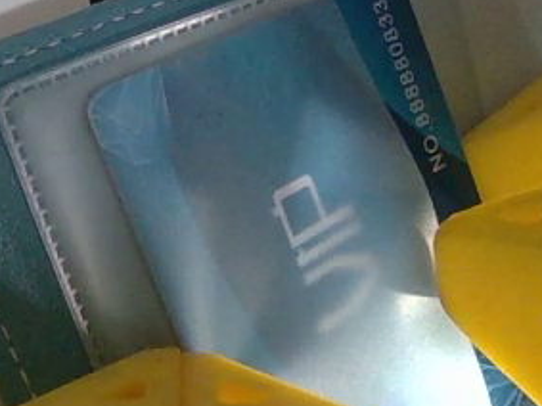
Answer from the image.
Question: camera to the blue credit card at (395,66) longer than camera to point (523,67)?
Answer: no

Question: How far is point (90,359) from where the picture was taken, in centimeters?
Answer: 9.1

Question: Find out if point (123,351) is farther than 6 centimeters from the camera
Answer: yes

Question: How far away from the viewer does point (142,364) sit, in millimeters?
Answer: 88

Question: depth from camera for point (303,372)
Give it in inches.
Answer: 4.1

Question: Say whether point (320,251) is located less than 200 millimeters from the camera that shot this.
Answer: yes

